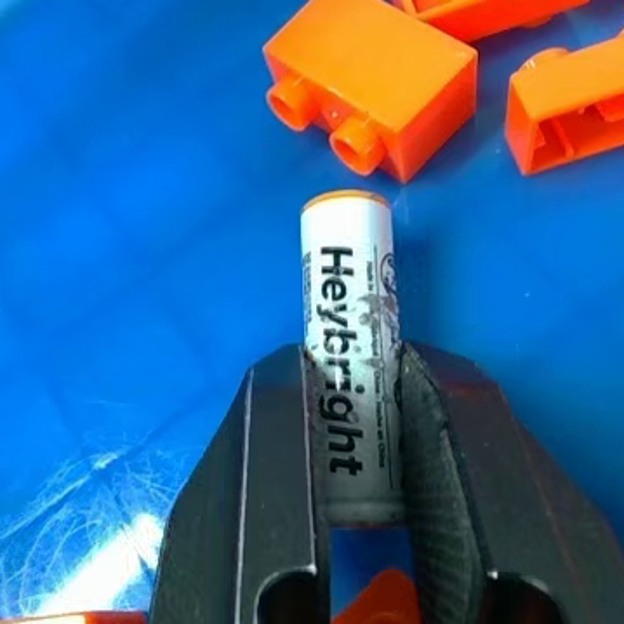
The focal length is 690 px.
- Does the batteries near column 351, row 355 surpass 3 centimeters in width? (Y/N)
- N.
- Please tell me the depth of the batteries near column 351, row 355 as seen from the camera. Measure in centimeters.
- 9.6 centimeters.
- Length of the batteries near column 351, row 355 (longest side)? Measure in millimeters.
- 48 millimeters.
